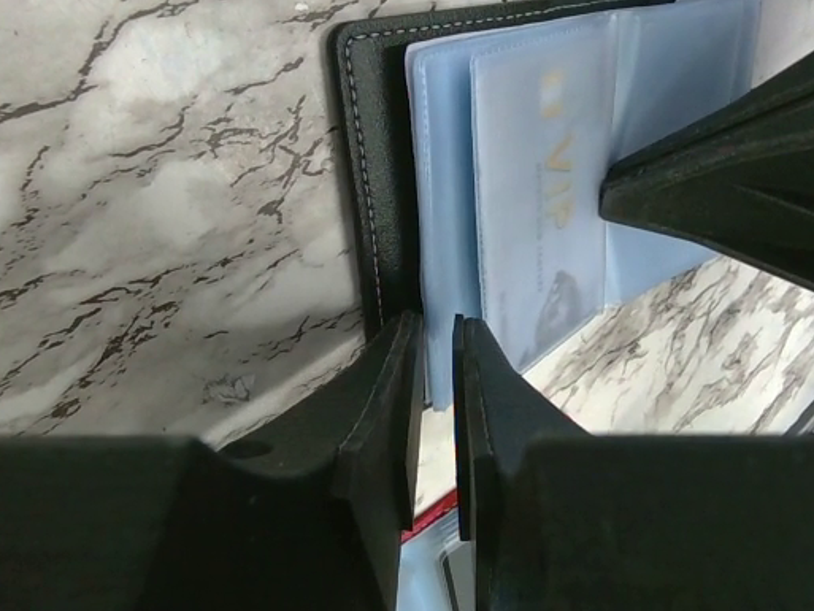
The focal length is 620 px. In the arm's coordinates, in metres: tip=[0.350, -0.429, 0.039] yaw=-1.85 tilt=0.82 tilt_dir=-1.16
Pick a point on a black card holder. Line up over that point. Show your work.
Black card holder: at (364, 46)
Where the gripper would land: (406, 310)
Error right in the picture ≈ -0.008 m
Error up in the picture ≈ 0.065 m
Picture right, in the arm's axes = (cos(yaw), sin(yaw)) = (cos(-1.85), sin(-1.85)) = (-0.276, -0.961)
Picture up, in the arm's axes = (-sin(yaw), cos(yaw)) = (0.961, -0.276)
Move = error right × picture right + error up × picture up = -0.008 × (-0.276, -0.961) + 0.065 × (0.961, -0.276) = (0.065, -0.010) m
New position = tip + move = (0.350, -0.429) + (0.065, -0.010) = (0.415, -0.439) m
Length of the move = √(0.065² + (-0.010)²) = 0.066 m
Lined up before moving (within 0.02 m)? 0.066 ≥ 0.02, so no
